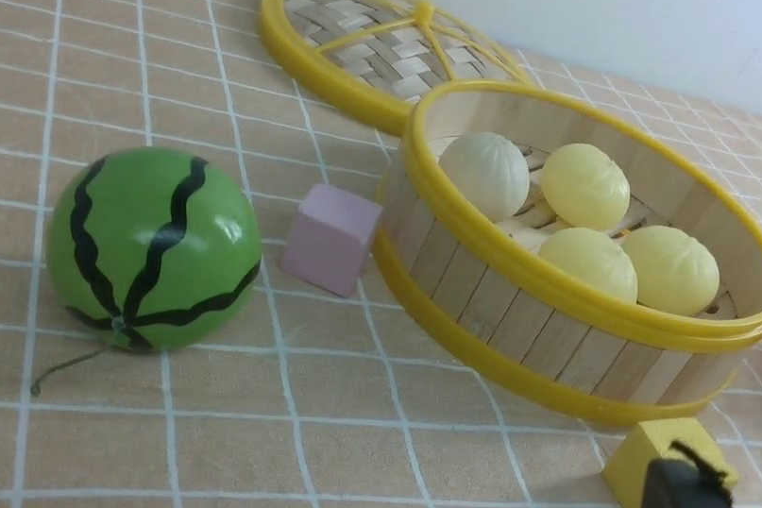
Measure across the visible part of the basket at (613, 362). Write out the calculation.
Physical size: about 19.2 cm
Edge pixels: (392, 164), (745, 351)
Size in pixels = sqrt((745 - 392)^2 + (351 - 164)^2) = 399 px
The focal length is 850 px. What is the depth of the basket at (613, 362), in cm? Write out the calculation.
Distance = focal length * physical size / size in pixels = 850 * 19.2 / 399 = 40.9 cm
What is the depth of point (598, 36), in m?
0.824
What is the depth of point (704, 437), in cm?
37.2
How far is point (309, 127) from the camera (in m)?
0.524
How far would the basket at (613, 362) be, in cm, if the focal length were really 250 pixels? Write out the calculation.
Distance = focal length * physical size / size in pixels = 250 * 19.2 / 399 = 12.0 cm
